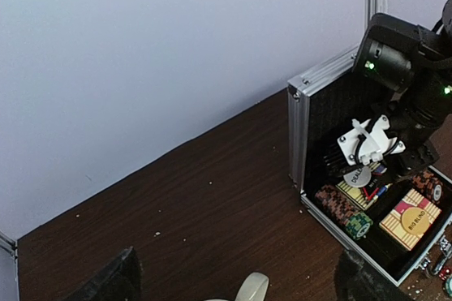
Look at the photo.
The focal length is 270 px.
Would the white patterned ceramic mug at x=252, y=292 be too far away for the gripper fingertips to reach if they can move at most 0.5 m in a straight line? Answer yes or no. no
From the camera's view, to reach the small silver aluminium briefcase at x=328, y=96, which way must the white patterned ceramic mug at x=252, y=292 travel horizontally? right
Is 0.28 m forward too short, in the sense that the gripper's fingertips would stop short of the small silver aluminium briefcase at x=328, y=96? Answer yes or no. no
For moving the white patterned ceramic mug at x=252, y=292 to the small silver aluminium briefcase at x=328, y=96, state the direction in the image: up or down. up
